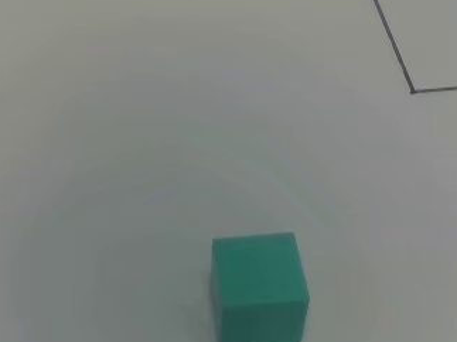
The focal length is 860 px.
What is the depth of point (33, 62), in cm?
55.0
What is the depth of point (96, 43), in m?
0.561
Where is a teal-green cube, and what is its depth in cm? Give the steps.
Position in the image: (259, 291)
Opposite edges: (211, 296), (307, 287)
Span in the image = √((307 − 211)² + (296 − 287)²) = 96 px
Actual span ≈ 4.5 cm
Distance = focal length × actual span / span in the image = 860 × 4.5 / 96 = 40.3 cm
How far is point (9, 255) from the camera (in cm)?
46.1
